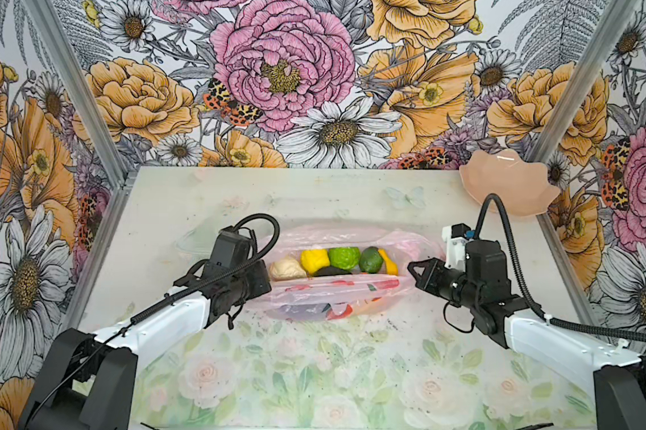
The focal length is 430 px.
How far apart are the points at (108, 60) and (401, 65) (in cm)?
68.8
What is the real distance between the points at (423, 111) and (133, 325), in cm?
89.0
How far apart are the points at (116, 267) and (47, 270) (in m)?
0.148
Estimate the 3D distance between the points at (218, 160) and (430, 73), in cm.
62.0
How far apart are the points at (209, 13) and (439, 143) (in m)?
0.683
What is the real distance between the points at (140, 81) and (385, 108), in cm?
61.3
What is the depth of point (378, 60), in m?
1.014
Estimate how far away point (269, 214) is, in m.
0.789
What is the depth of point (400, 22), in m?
0.945
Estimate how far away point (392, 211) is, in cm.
116.9
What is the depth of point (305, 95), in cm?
108.4
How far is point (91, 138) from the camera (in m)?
1.128
